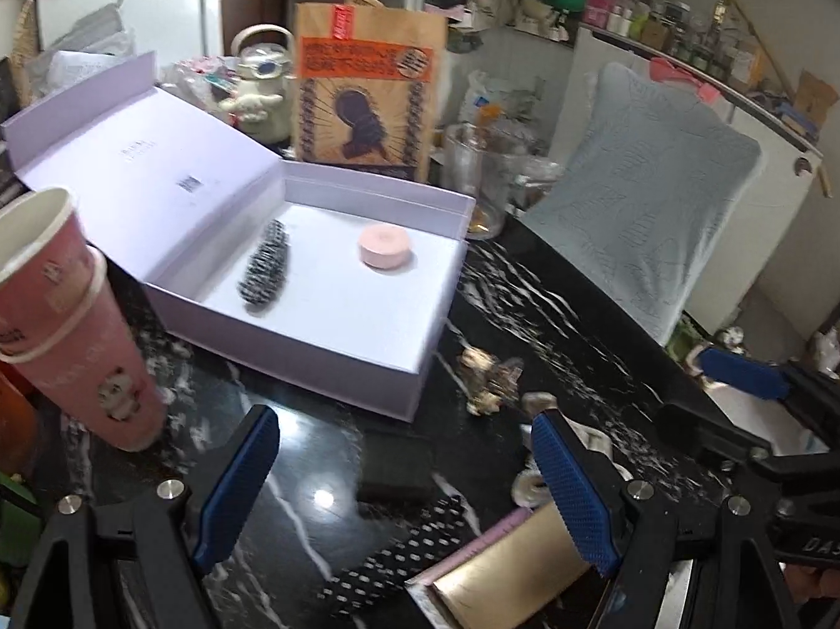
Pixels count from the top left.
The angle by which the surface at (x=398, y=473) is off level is 5°.
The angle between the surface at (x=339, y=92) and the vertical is 3°.
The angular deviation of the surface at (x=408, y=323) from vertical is 88°.
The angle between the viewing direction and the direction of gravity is 43°.
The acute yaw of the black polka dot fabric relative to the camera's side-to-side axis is 43°.
